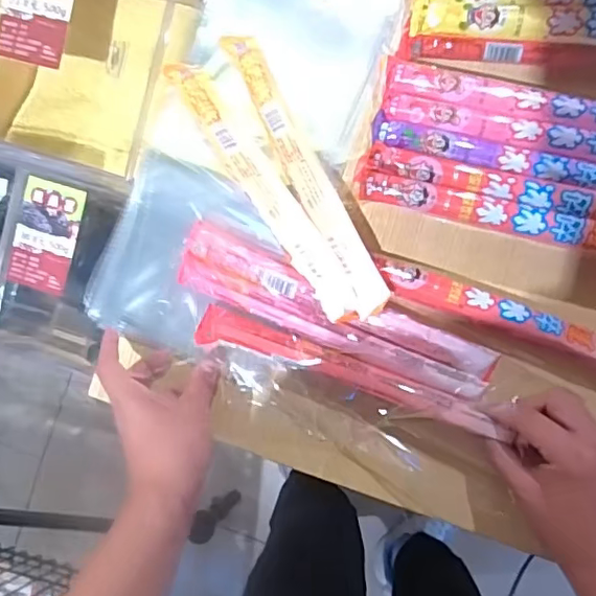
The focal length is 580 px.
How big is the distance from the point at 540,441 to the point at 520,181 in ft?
0.649

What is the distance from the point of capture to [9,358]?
1.383m

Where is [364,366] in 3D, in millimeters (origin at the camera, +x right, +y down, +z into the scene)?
(55, 56, 479)

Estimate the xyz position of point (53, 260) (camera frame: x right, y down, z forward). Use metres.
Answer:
(-0.260, -0.039, 0.619)

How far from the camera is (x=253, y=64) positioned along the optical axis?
509 mm

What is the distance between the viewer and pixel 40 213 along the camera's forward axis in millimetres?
616

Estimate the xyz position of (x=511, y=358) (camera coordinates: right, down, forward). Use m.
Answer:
(0.176, 0.049, 0.479)

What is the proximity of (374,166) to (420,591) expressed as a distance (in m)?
0.858

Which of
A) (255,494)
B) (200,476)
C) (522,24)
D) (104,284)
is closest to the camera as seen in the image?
(200,476)

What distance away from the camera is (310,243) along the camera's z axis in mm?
483

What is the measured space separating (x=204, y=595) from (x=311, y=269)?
1076 millimetres

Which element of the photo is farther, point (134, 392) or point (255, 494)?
point (255, 494)

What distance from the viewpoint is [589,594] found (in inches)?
15.06

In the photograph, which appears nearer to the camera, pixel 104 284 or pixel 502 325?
pixel 502 325

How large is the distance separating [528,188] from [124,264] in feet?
1.157

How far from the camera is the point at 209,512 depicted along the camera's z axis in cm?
120.2

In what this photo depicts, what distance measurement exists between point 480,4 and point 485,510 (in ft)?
1.347

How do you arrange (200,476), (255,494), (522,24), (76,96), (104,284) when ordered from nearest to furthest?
(200,476), (522,24), (104,284), (76,96), (255,494)

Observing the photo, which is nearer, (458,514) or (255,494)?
(458,514)

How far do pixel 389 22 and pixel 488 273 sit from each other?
24.0 centimetres

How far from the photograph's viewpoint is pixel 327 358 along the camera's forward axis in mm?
485

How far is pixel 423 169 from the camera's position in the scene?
1.529ft

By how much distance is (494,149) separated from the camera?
1.508 ft
